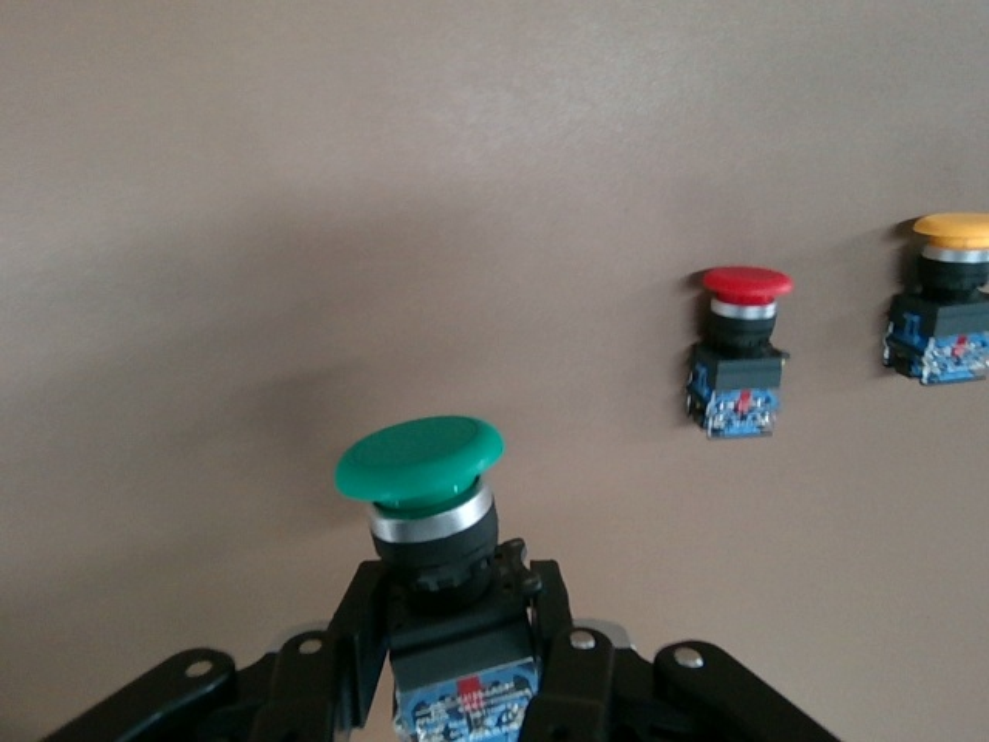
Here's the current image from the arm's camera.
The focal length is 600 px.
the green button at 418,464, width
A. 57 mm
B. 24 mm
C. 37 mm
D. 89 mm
C.
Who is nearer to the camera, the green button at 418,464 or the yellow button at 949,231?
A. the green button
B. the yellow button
A.
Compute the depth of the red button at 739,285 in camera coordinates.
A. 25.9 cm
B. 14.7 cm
A.
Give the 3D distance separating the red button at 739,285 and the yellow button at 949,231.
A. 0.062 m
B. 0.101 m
B.
